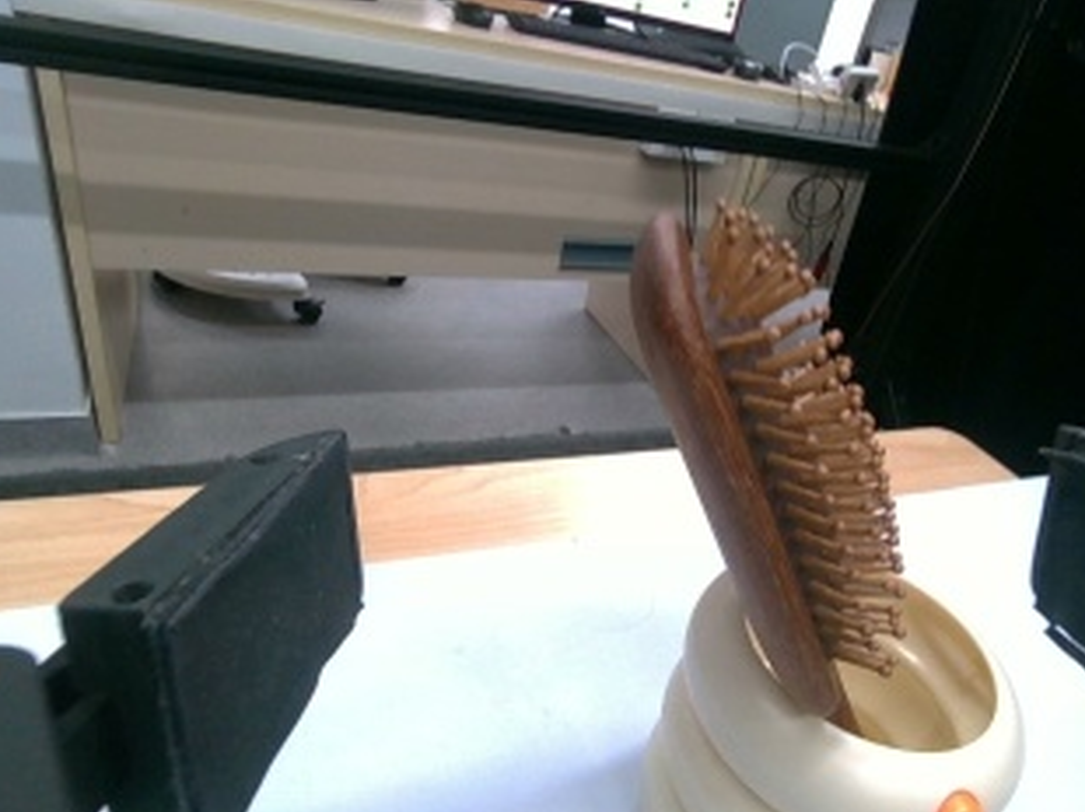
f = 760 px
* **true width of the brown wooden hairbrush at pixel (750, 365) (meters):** 0.042
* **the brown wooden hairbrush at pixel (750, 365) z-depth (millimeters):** 150
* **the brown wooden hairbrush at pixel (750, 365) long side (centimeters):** 10.3
